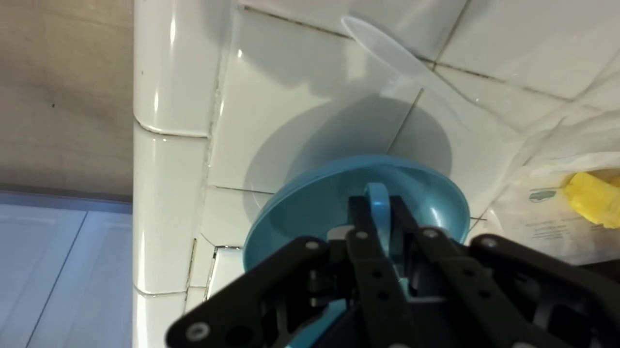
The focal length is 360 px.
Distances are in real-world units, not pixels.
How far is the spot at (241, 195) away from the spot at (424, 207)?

Approx. 4.7 inches.

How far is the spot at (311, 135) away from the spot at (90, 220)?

Approx. 55.2 inches.

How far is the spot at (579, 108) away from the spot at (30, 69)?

Approx. 55.1 inches.

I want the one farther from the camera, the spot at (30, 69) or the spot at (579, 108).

The spot at (30, 69).

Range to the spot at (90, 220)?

Approx. 52.4 inches.

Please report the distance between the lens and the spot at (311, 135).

Approx. 8.5 inches.

